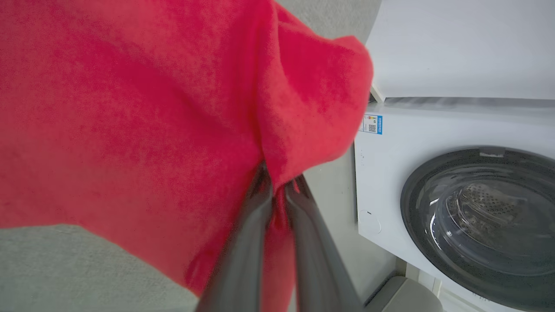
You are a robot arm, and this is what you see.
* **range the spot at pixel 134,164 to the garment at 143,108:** 0.033 m
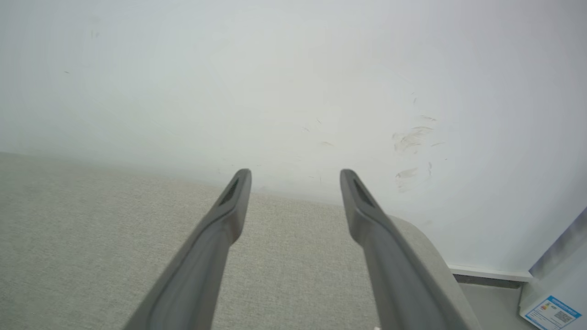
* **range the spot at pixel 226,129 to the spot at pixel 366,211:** 0.510 m
